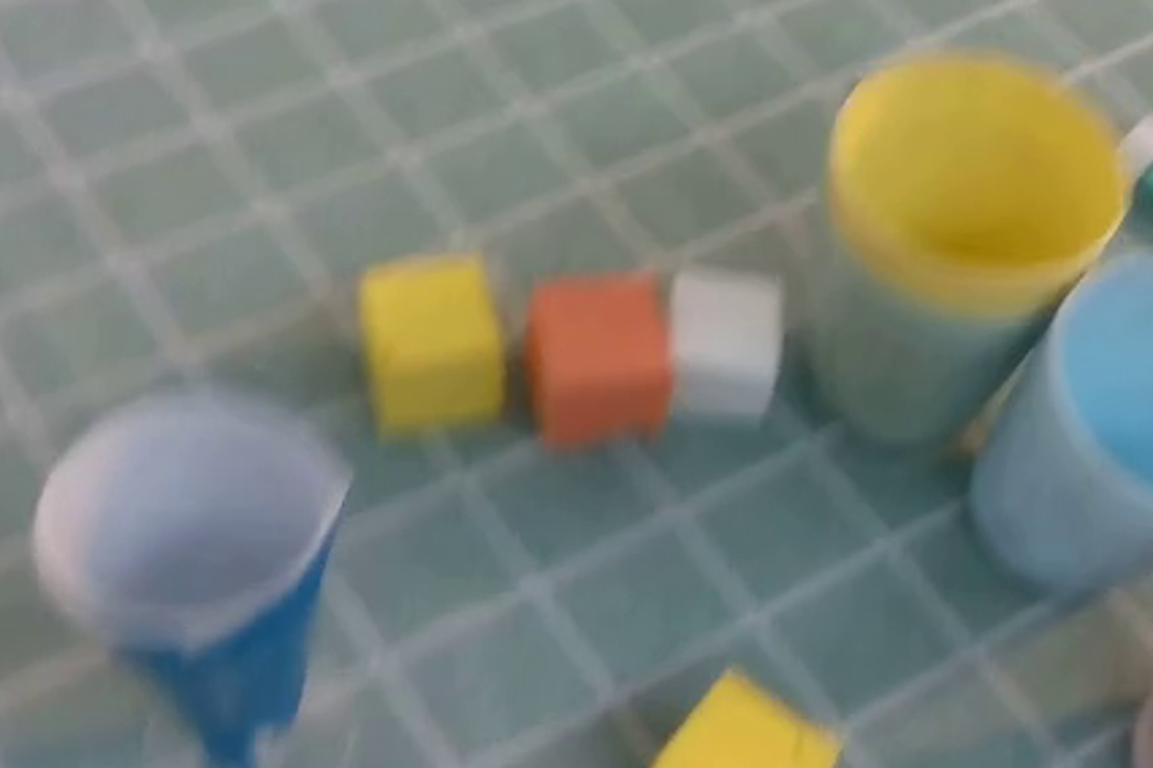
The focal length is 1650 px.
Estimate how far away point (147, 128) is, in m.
0.541
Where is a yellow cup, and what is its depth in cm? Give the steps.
Location: (975, 175)
Edge pixels: (820, 377), (1049, 77)
Apparent span = √((1049 - 820)² + (377 - 77)²) = 377 px
Physical span ≈ 10.7 cm
Distance from the camera = focal length · physical span / apparent span = 1650 · 10.7 / 377 = 46.8 cm
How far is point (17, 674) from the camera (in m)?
0.435
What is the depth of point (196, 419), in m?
0.328
